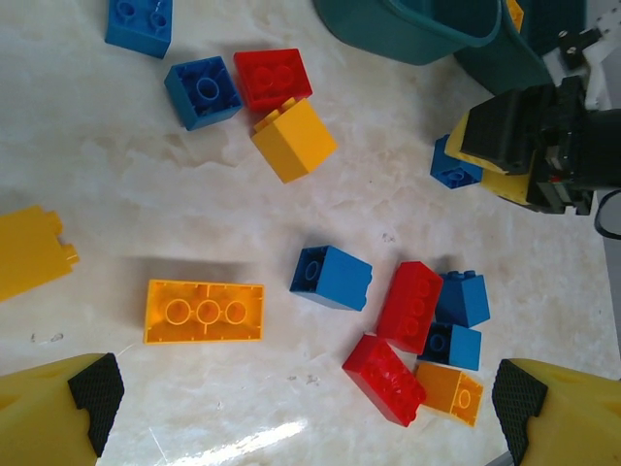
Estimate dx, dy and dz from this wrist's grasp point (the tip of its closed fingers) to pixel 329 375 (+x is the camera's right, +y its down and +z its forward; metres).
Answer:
(0.017, 0.062, 0.172)

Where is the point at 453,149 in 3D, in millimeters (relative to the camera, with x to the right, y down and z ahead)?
(122, -70, 311)

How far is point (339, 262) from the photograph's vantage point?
0.24 metres

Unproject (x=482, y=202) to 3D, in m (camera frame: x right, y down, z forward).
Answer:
(0.183, -0.035, 0.389)

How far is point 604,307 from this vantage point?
1.726ft

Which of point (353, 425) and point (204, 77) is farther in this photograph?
point (353, 425)

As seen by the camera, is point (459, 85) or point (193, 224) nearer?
point (193, 224)

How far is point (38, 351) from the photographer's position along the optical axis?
17.8 centimetres

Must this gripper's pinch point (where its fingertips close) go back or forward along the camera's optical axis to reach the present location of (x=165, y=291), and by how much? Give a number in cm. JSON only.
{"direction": "forward", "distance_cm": 9.9}

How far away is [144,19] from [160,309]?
15.4 cm

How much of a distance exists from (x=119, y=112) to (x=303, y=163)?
10.7cm

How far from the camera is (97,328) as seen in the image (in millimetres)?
192

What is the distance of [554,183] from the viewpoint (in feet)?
0.89

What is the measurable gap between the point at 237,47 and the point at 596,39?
0.857 feet

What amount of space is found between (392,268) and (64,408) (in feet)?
0.87

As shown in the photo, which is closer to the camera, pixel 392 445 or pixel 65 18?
pixel 65 18

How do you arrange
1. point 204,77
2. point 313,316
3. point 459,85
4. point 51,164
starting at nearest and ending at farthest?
1. point 51,164
2. point 204,77
3. point 313,316
4. point 459,85

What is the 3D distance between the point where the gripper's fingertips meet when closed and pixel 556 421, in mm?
52

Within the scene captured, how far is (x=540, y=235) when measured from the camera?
448 mm

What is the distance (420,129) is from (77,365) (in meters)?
0.33

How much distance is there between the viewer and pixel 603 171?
0.834 feet

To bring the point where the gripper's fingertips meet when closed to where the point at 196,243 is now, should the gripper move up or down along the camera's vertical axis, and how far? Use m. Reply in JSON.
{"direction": "up", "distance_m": 0.030}

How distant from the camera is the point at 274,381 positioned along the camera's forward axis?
0.794ft

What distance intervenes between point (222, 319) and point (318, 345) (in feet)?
0.27

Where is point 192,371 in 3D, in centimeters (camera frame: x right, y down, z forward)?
(-6.3, 7.7, 21.6)

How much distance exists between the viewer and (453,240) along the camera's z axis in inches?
14.07

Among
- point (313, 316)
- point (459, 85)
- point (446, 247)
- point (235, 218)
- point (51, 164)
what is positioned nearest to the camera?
point (51, 164)
